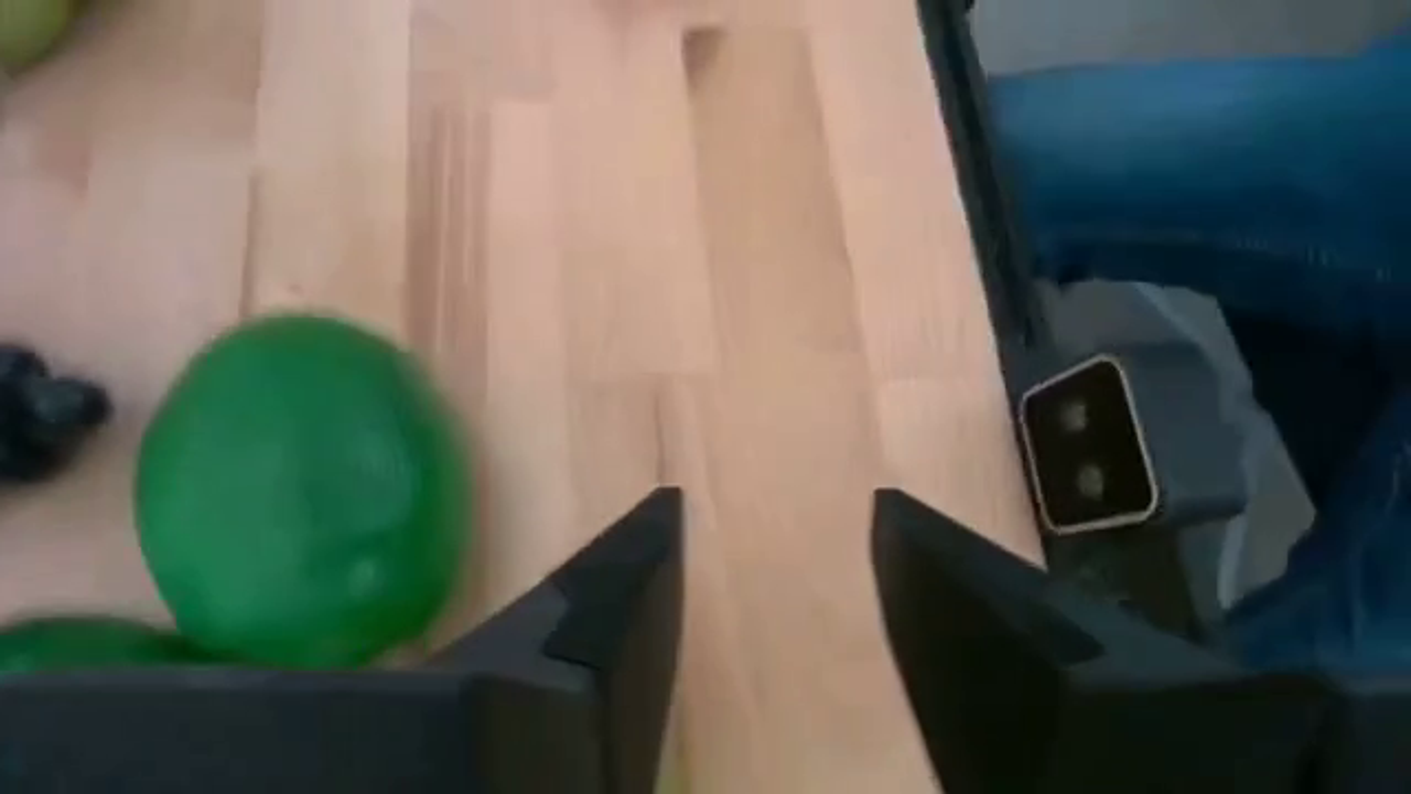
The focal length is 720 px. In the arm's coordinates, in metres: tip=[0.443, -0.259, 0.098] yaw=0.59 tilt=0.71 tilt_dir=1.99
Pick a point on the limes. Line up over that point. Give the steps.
Limes: at (298, 486)
Going straight down, the gripper lands at: (701, 590)
Gap right in the image ~ -0.086 m
Gap up in the image ~ 0.013 m
Image right, in the arm's axes = (cos(yaw), sin(yaw)) = (cos(0.59), sin(0.59)) = (0.831, 0.556)
Image up, in the arm's axes = (-sin(yaw), cos(yaw)) = (-0.556, 0.831)
Move = gap right * image right + gap up * image up = -0.086 * (0.831, 0.556) + 0.013 * (-0.556, 0.831) = (-0.079, -0.037) m
Target = tip + move = (0.443, -0.259) + (-0.079, -0.037) = (0.364, -0.296) m
Distance to move = sqrt((-0.079)**2 + (-0.037)**2) = 0.087 m
Already lined up (within 0.02 m)? 0.087 >= 0.02, so no
